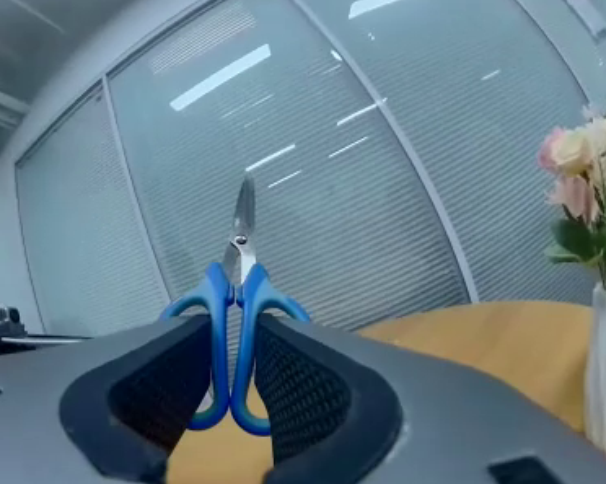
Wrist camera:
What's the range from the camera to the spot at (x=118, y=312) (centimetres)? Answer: The spot at (x=118, y=312) lies at roughly 98.2 cm from the camera.
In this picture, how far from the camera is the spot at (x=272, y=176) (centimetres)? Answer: The distance from the camera to the spot at (x=272, y=176) is 90.5 cm.
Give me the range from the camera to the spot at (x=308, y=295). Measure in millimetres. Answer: Measured from the camera, the spot at (x=308, y=295) is 930 mm away.
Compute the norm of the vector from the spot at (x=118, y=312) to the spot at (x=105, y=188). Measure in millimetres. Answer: Between the spot at (x=118, y=312) and the spot at (x=105, y=188), the distance is 637 mm.
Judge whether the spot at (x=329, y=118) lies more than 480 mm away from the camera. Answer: yes
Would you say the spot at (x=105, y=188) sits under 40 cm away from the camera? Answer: no
